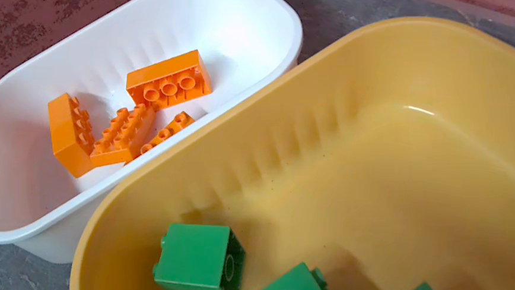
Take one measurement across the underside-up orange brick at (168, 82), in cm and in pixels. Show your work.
True size ≈ 6.5 cm
Endpoints: (131, 96), (205, 70)
Size in pixels = √((205 − 131)² + (96 − 70)²) = 78 px
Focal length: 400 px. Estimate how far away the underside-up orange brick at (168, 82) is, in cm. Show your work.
Distance = focal length × true size / size in pixels = 400 × 6.5 / 78 = 33.3 cm
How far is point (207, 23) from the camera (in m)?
0.375
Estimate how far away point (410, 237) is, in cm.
22.0
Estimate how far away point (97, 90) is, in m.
0.371
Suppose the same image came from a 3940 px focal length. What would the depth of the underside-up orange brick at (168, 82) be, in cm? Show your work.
Distance = focal length × true size / size in pixels = 3940 × 6.5 / 78 = 328.3 cm
